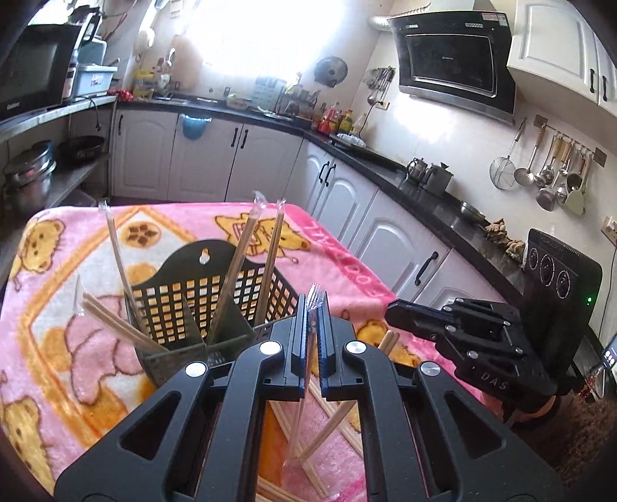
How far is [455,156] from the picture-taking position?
42.47 inches

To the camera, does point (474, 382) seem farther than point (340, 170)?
No

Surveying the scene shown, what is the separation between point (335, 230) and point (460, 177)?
76.2cm

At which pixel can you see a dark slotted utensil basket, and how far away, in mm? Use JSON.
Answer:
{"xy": [201, 294], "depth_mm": 240}

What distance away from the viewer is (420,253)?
27.42 inches

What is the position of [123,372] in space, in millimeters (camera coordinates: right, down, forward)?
(-223, 152, 191)

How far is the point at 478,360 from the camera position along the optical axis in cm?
10.2

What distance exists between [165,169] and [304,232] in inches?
45.55

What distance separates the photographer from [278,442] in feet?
0.664

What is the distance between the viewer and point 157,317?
0.736 feet

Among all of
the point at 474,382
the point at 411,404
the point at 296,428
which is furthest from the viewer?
the point at 296,428

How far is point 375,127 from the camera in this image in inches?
65.14

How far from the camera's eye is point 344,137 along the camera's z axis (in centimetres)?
147.4

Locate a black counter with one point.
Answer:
(386,166)

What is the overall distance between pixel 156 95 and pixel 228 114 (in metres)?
0.608

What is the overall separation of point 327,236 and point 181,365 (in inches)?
21.01

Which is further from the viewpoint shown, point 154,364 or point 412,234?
point 412,234

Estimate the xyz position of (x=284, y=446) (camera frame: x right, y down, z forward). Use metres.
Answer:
(-0.027, 0.230, 0.200)

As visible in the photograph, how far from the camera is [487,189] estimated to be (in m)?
0.922

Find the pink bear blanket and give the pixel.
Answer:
(58,348)
